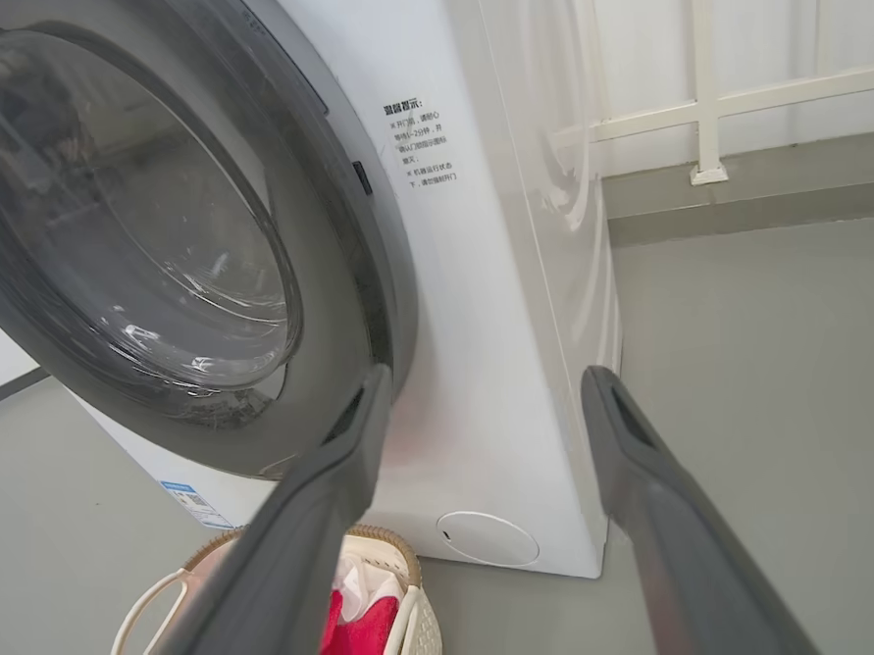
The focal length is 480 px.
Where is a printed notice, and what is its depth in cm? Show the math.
Pixel: (416, 128)
Edge pixels: (408, 99), (434, 185)
Span in the image = √((434 - 408)² + (185 - 99)²) = 90 px
True span ≈ 4.9 cm
Distance = focal length · true span / span in the image = 480 · 4.9 / 90 = 26.1 cm
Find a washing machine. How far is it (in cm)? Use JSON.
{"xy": [232, 158], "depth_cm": 26.9}
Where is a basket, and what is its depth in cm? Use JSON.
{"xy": [373, 543], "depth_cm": 48.1}
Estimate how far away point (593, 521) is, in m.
0.455
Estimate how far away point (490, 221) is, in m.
0.290
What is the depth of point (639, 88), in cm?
103.1
